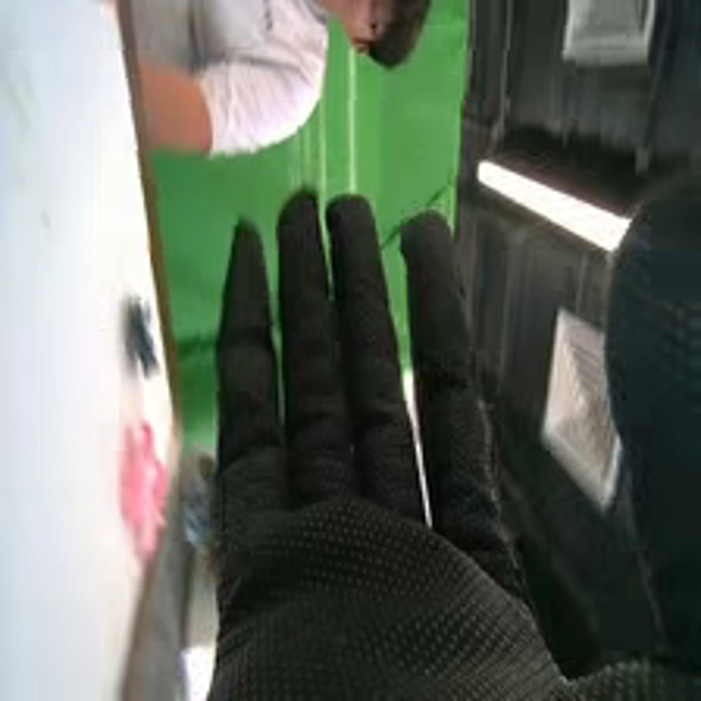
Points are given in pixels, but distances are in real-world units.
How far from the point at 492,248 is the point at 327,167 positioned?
5.876 ft

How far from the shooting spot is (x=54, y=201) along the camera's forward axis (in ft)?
0.78

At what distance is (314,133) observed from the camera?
53.27 inches

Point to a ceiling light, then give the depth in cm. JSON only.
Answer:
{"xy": [555, 204], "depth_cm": 213.7}

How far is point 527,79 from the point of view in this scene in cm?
236.1

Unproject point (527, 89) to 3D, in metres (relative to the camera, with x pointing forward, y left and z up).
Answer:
(2.367, -1.167, 0.986)

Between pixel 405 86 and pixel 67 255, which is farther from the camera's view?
pixel 405 86

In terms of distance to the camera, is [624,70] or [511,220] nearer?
[624,70]

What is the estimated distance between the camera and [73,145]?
26.8cm

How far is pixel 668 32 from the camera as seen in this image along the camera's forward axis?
1.63 meters

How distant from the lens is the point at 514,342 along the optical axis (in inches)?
104.16

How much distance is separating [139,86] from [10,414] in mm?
334

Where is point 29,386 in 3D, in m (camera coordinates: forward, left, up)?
(0.202, 0.187, -0.012)

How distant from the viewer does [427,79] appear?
1.48 meters

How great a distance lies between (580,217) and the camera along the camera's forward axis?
78.46 inches

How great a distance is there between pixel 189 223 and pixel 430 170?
3.294ft

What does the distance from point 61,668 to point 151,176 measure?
1.212 ft

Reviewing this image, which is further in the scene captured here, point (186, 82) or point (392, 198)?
point (392, 198)
